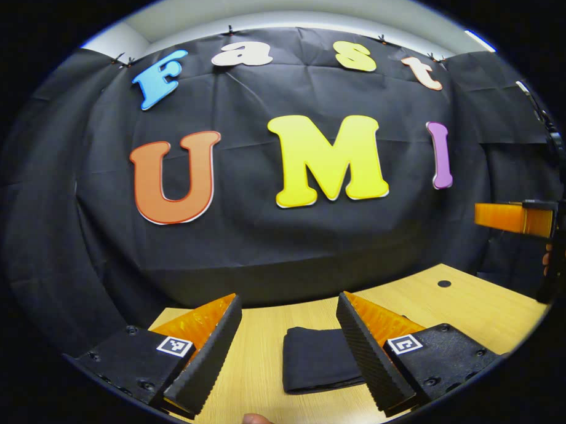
Input: How far off is the spot at pixel (427, 133) from whoever took this picture? A rough figure will do.
Output: 53 cm
Input: From the camera's point of view, which is nearer: the folded dark jeans at (318, 359) or the spot at pixel (302, 166)?
Output: the folded dark jeans at (318, 359)
Input: Find the depth of the spot at pixel (205, 152). A rough figure will do.
Output: 50 cm
Input: Compare the depth of the spot at pixel (422, 302) and the spot at pixel (199, 326). Which is farther?
Output: the spot at pixel (422, 302)
